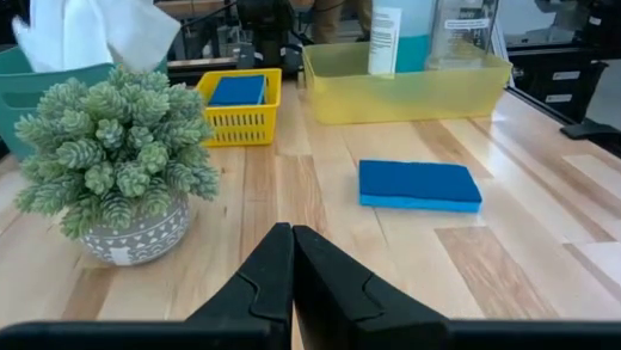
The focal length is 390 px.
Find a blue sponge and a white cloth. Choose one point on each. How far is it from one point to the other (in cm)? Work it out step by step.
Blue sponge: pixel (409, 185), depth ≈ 36.1 cm
White cloth: pixel (102, 24), depth ≈ 44.0 cm
Gap across the image ≈ 36.8 cm
Depth gap = 44.0 − 36.1 = 7.9 cm
Distance = √(gap across the image² + depth gap²) = √(36.8² + 7.9²) = 37.6 cm
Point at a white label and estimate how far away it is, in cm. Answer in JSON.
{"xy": [385, 22], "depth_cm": 54.5}
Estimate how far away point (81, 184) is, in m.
0.257
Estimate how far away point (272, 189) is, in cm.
39.8
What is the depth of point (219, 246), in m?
0.326
